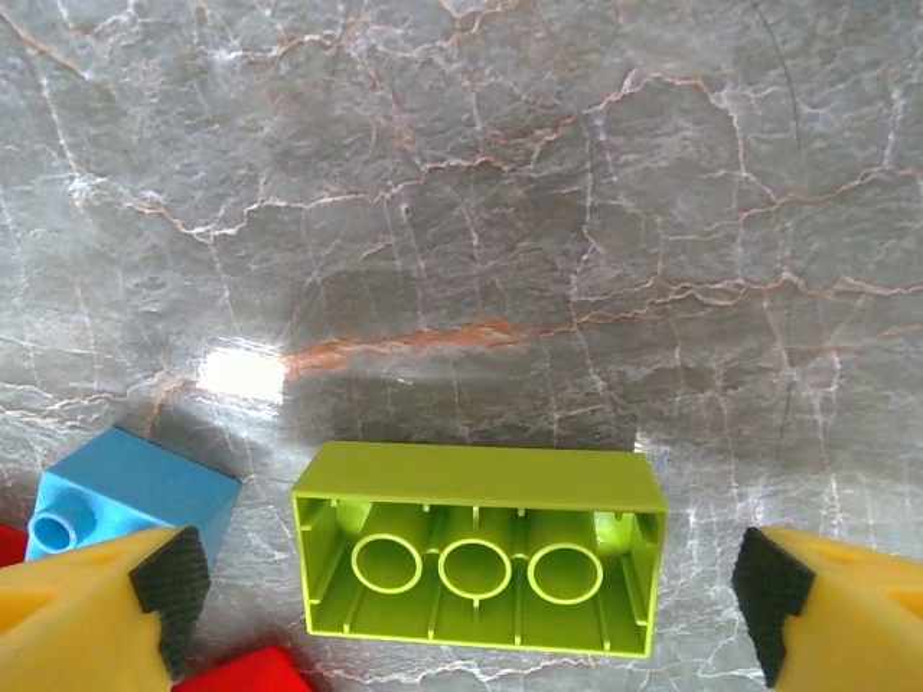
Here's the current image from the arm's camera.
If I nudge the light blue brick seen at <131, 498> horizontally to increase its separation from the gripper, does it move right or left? left
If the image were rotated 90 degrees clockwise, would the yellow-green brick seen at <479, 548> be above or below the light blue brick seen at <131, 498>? below
